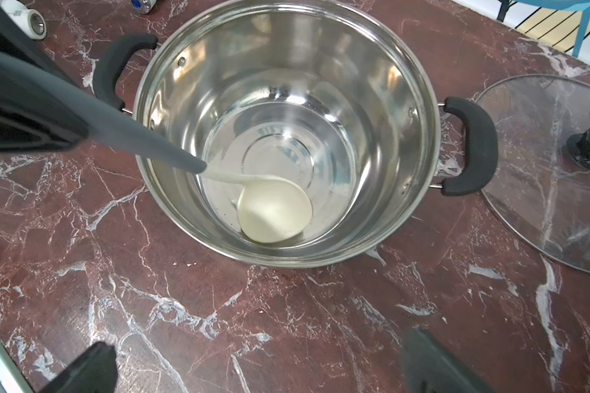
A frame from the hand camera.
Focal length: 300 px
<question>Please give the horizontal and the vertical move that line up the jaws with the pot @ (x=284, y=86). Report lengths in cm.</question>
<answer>3.0 right, then 1.3 up</answer>
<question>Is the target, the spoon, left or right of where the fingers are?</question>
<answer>right</answer>
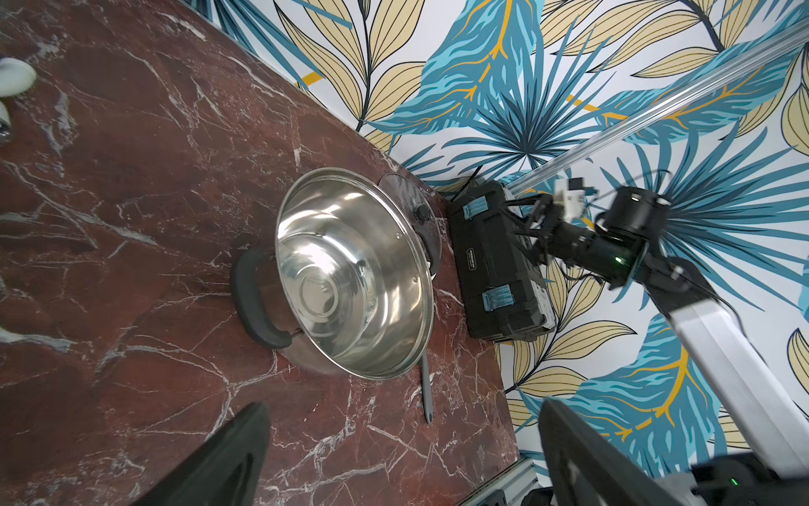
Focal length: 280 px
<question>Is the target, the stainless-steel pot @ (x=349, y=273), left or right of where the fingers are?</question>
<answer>left</answer>
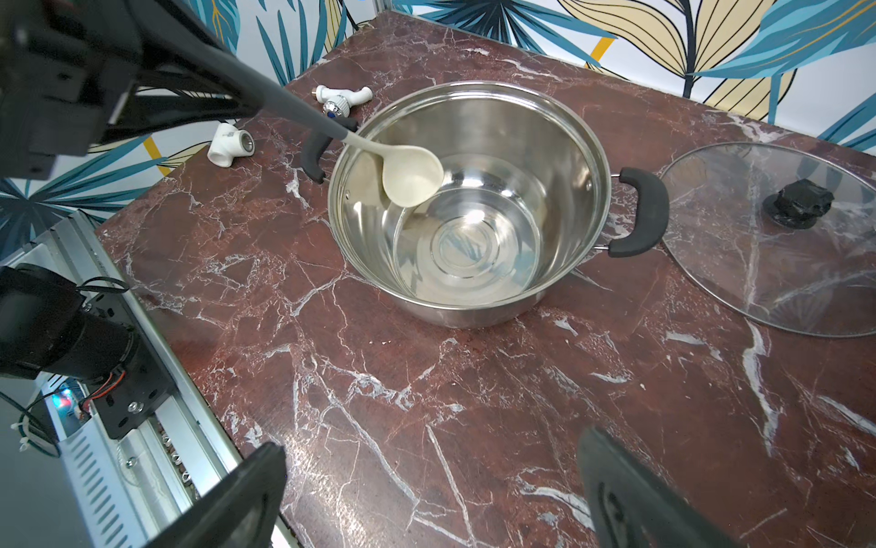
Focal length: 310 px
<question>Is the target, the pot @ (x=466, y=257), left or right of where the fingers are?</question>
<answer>right</answer>
